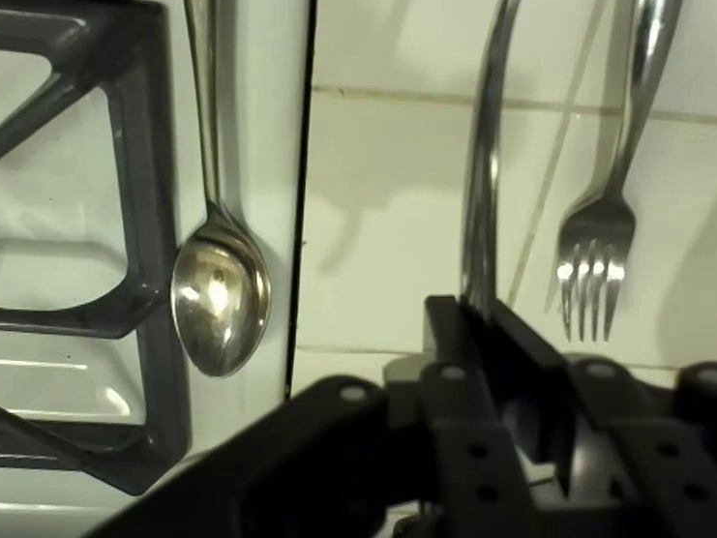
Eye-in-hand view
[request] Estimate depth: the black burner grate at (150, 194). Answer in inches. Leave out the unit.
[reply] 9.5
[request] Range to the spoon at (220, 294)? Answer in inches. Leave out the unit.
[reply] 10.0
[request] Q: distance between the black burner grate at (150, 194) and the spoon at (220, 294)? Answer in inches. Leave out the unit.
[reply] 1.7
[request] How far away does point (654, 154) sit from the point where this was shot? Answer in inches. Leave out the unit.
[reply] 9.1
